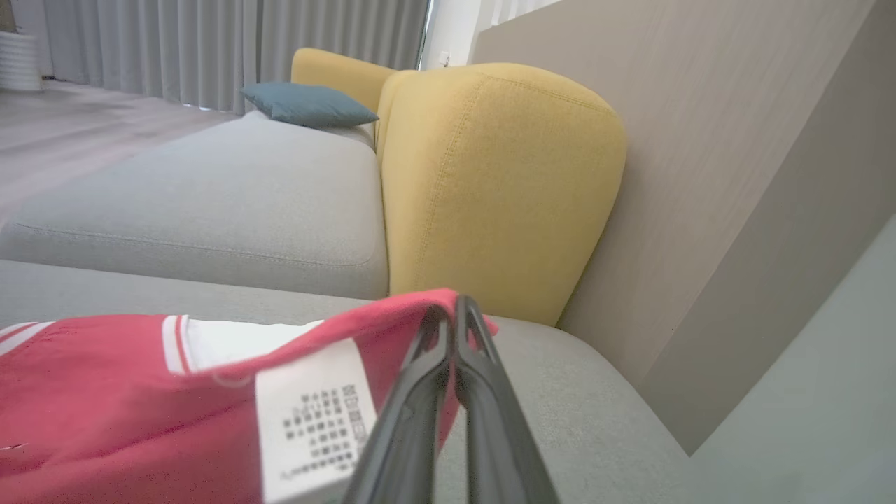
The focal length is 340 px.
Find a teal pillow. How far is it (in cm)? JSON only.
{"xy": [306, 106], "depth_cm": 143.3}
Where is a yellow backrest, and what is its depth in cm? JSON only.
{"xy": [502, 142], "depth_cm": 44.9}
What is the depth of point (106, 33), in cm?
263.4
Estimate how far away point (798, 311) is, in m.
0.476
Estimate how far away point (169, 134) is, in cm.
207.7
